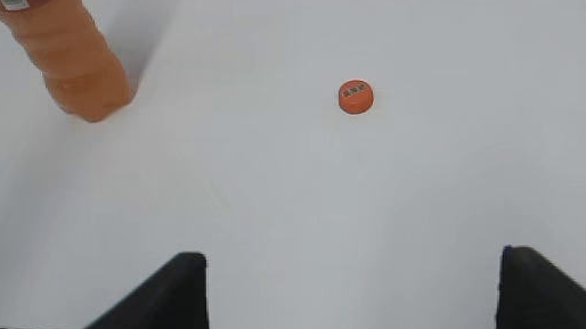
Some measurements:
**Suppose the picture is spun 180°: on which side of the bottle at (37, 0) does the small orange cap at (356, 93) land, right or left?
[1] left
[2] right**
[1] left

**If a pan meant to centre the bottle at (37, 0) went the right way but far too far, which edge of the view would the bottle at (37, 0) drift toward, left or right?
[1] right
[2] left**
[1] right

